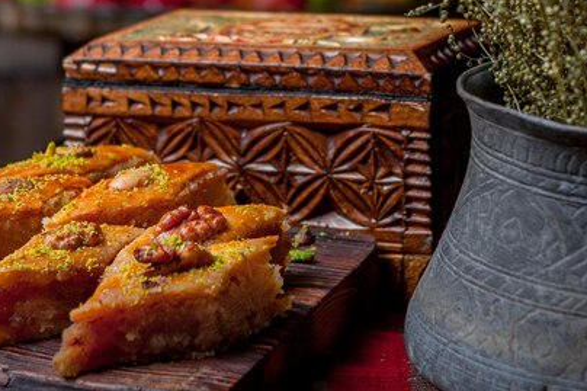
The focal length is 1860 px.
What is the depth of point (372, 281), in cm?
100.7
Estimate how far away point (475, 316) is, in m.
0.860
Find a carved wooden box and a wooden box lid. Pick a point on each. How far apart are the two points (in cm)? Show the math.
Carved wooden box: pixel (292, 112), depth ≈ 101.6 cm
Wooden box lid: pixel (276, 51), depth ≈ 101.9 cm
Difference in the image plane ≈ 3.5 cm
Depth difference = 101.9 - 101.6 = 0.3 cm
Straight-line distance = √(difference in the image plane² + depth difference²) = √(3.5² + 0.3²) = 3.5 cm
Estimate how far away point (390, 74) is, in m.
0.987
